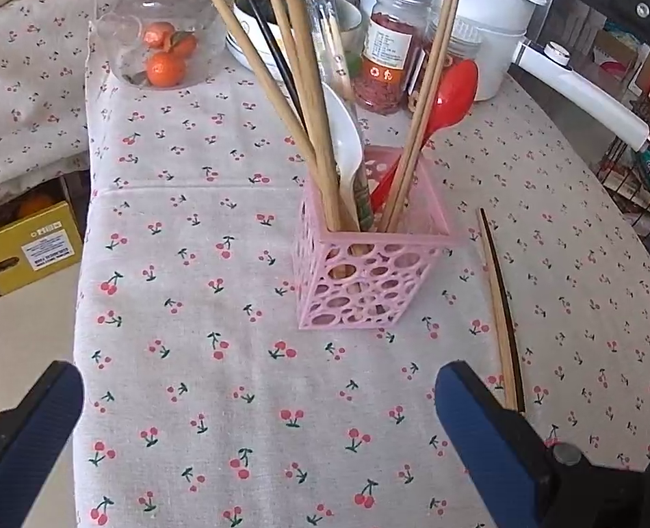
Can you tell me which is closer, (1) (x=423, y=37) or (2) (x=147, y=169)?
(2) (x=147, y=169)

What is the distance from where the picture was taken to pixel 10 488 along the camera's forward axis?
0.185 ft

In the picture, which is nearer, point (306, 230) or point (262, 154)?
point (306, 230)

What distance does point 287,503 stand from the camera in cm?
20.7

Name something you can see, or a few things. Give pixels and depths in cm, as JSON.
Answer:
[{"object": "cherry-print tablecloth", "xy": [248, 432], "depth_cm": 22.7}, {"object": "white spoon", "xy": [347, 145], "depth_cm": 22.9}, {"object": "pink perforated utensil holder", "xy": [368, 267], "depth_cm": 22.5}, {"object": "red spoon", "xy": [444, 104], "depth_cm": 22.6}]

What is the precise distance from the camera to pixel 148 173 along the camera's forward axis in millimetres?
320

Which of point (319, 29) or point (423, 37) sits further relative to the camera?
point (423, 37)

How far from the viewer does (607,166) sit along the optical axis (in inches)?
23.27

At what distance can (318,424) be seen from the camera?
23.9 cm

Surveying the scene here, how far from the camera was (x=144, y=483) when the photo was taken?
0.194 metres

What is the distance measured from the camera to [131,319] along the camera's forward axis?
25.0cm

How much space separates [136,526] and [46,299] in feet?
1.624

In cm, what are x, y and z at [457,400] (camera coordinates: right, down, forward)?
(3.5, 3.4, 10.0)

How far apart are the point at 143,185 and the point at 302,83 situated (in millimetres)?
235

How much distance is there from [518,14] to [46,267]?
0.732 m

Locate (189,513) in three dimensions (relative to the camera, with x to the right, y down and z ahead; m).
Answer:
(-0.068, 0.137, 0.190)

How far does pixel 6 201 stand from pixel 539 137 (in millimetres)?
736

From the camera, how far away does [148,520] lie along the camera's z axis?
0.181 meters
